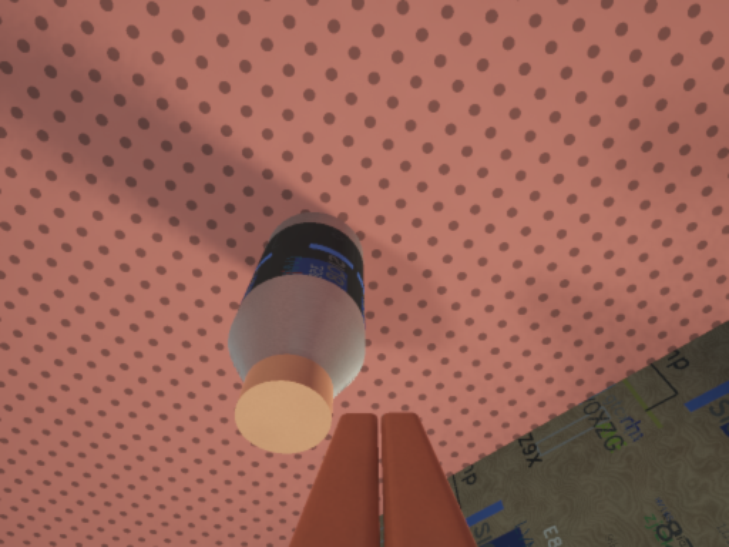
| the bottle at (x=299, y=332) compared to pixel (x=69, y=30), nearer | the bottle at (x=299, y=332) |
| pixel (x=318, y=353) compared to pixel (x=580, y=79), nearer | pixel (x=318, y=353) |
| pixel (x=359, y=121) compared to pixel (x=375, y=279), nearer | pixel (x=359, y=121) |
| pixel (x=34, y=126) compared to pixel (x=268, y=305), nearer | pixel (x=268, y=305) |
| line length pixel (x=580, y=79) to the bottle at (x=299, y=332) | 0.171 metres |
